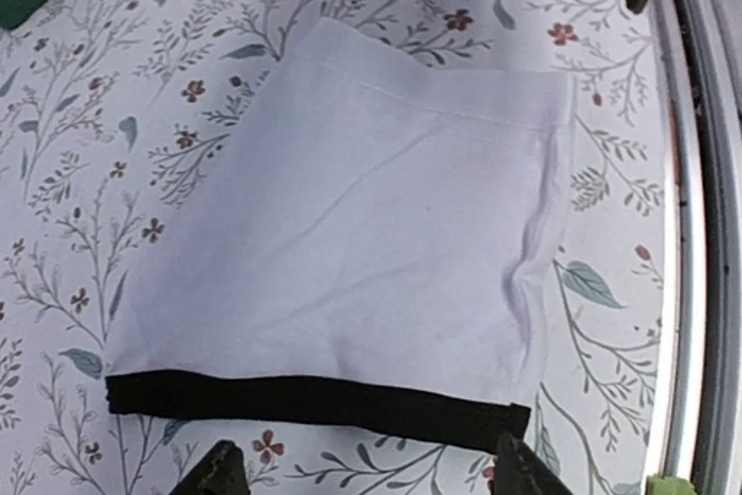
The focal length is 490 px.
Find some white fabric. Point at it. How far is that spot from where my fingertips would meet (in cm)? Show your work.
Where the fingertips would meet: pixel (370, 465), depth ≈ 9.4 cm
White fabric: pixel (378, 214), depth ≈ 23.1 cm
Forward = object depth - fingertip depth = 23.1 - 9.4 = 13.7 cm
Right of the fingertips ≈ 0.4 cm
Down from the fingertips ≈ -5.2 cm
Straight-line distance = sqrt(forward^2 + right^2 + down^2) = sqrt(13.7^2 + 0.4^2 + (-5.2)^2) = 14.7 cm
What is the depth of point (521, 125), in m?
0.24
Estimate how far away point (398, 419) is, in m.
0.17
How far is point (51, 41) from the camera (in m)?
0.35
